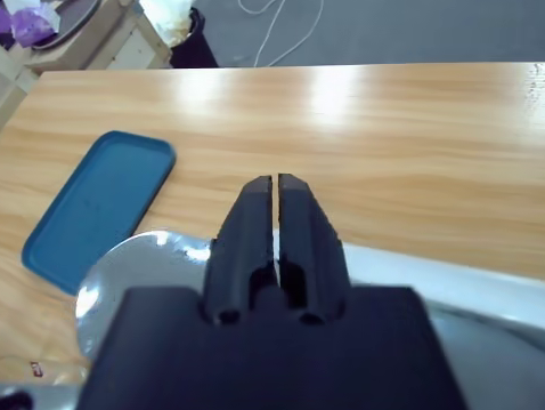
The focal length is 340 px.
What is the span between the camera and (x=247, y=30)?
1.779 metres

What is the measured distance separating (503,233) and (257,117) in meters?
0.305

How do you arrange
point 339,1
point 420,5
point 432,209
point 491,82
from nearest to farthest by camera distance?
point 432,209 < point 491,82 < point 420,5 < point 339,1

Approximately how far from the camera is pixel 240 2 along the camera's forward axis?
1909 millimetres

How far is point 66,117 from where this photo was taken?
591mm

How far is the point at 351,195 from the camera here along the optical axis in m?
0.358

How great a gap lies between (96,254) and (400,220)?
365mm

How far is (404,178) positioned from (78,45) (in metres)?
1.574

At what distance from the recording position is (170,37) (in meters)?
1.542

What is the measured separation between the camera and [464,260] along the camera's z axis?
0.298 meters

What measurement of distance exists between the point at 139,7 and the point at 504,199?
65.42 inches

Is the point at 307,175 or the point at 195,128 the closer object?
the point at 307,175

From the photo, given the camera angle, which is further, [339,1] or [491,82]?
[339,1]

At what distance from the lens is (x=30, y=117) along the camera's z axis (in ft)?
2.060

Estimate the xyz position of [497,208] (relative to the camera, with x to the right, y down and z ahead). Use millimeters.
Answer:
(204, 3, 308)

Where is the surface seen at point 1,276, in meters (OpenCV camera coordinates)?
(-0.379, 0.101, 0.466)

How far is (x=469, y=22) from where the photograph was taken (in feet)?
4.463
